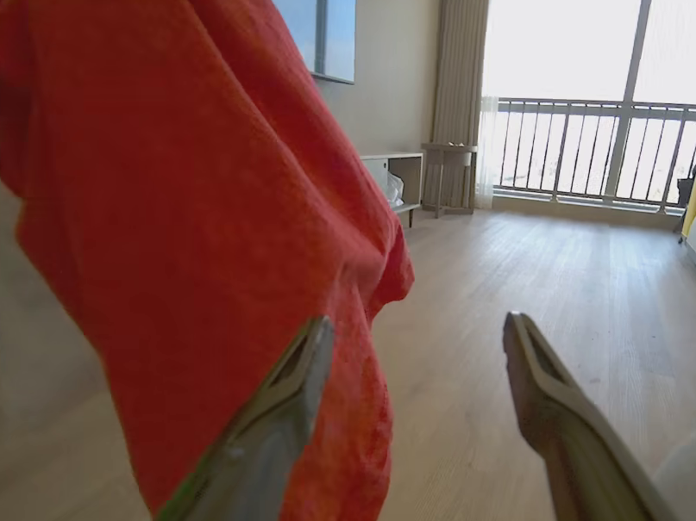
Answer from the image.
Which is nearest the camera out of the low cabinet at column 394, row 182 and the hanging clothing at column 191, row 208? Looks like the hanging clothing.
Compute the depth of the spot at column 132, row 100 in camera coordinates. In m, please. Approximately 0.142 metres.
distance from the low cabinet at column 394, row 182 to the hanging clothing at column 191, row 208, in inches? About 94.5 inches apart.
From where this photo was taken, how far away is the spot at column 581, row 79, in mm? About 3087 millimetres from the camera.
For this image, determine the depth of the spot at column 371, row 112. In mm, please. 2731 millimetres, roughly.
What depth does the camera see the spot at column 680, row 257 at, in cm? It's about 211.3 centimetres away.
